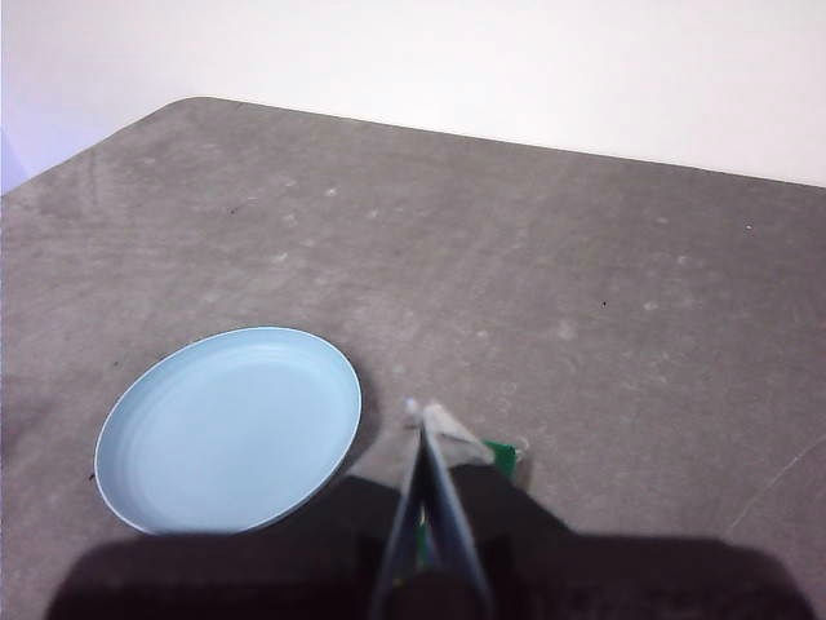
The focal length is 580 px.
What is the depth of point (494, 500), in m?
0.09
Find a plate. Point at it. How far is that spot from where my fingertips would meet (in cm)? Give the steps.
Where the fingertips would meet: at (422, 420), depth ≈ 13.4 cm
Plate: at (236, 426), depth ≈ 47.3 cm
Forward = object depth - fingertip depth = 47.3 - 13.4 = 33.9 cm
Right of the fingertips ≈ -15.1 cm
Down from the fingertips ≈ 7.0 cm
Straight-line distance = √(forward² + right² + down²) = √(33.9² + (-15.1)² + 7.0²) = 37.8 cm
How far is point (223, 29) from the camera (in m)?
0.90
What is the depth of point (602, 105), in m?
0.73
